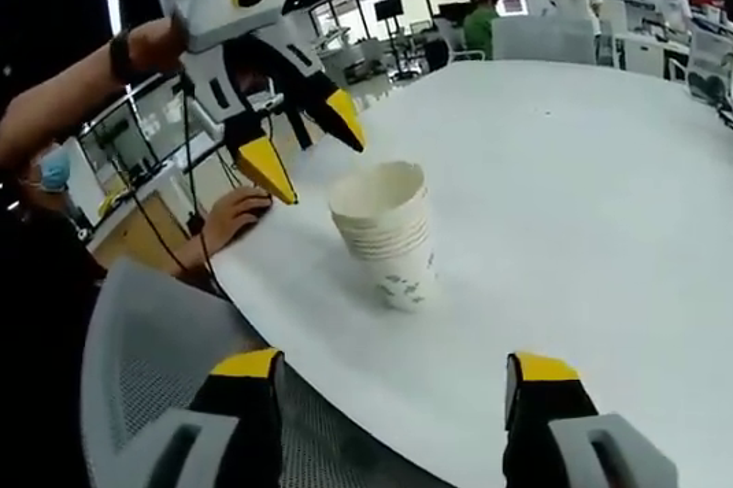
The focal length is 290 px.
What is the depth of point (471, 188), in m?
0.380
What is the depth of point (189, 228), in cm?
181.3
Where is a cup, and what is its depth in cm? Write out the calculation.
Pixel: (387, 187)
Edges: (374, 168), (390, 304)
Span in the image = sqrt((390 - 374)^2 + (304 - 168)^2) = 137 px
True span ≈ 12.2 cm
Distance from the camera = focal length * true span / span in the image = 290 * 12.2 / 137 = 25.8 cm
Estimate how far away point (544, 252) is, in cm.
26.5
